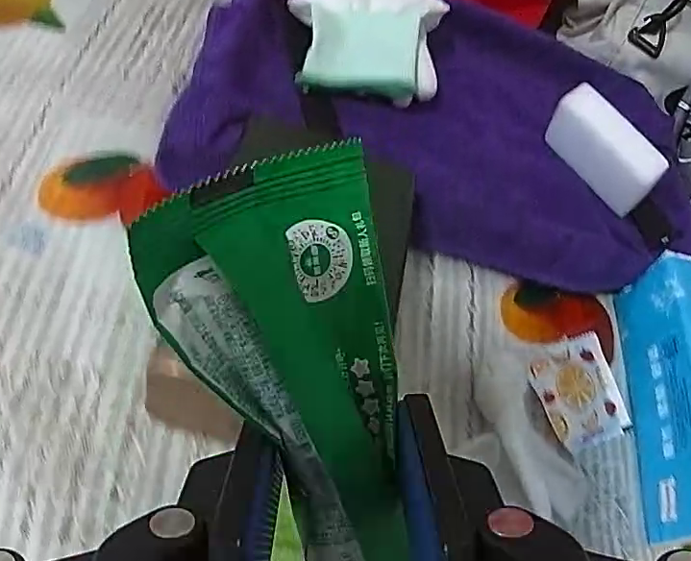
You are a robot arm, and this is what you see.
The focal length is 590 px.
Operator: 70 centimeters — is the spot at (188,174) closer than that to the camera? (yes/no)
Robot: Yes
